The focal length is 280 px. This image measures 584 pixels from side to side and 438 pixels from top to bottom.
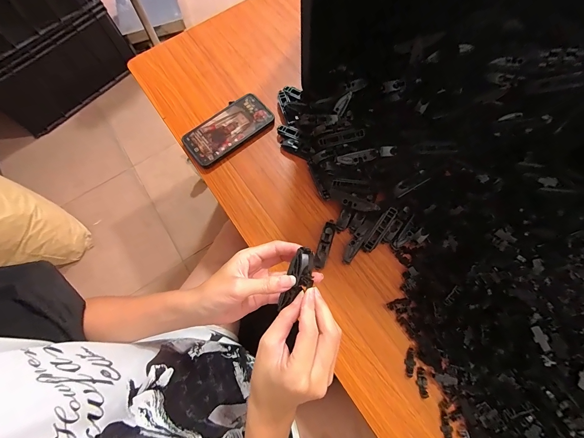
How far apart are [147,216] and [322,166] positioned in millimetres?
993

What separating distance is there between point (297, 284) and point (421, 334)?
0.222 m

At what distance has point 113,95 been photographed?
4.829 feet

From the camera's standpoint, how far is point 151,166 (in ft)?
4.158

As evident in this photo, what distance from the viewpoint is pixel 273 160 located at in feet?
1.639

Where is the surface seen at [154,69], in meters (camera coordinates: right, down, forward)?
(-0.288, -0.313, 0.587)

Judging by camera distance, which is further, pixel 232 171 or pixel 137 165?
pixel 137 165

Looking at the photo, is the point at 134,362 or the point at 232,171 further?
the point at 232,171

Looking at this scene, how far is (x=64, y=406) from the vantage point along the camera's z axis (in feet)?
0.705

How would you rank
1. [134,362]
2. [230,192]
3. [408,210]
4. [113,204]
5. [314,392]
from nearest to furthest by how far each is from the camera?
1. [314,392]
2. [134,362]
3. [408,210]
4. [230,192]
5. [113,204]

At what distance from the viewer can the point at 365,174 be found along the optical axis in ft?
1.493

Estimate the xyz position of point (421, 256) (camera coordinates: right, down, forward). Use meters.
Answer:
(0.194, 0.056, 0.421)

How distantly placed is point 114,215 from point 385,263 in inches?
46.46

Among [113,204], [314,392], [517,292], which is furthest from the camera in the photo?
[113,204]

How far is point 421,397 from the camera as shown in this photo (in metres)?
0.364

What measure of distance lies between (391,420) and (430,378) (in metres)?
0.076

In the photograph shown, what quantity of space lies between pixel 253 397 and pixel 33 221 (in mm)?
1082

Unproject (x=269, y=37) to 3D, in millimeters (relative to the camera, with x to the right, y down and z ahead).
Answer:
(-50, -398, 616)

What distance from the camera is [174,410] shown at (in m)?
0.323

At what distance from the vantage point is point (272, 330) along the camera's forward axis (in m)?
0.265

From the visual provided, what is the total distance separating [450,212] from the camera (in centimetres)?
41.5

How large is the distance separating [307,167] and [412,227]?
0.643 ft

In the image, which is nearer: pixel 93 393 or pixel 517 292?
pixel 93 393
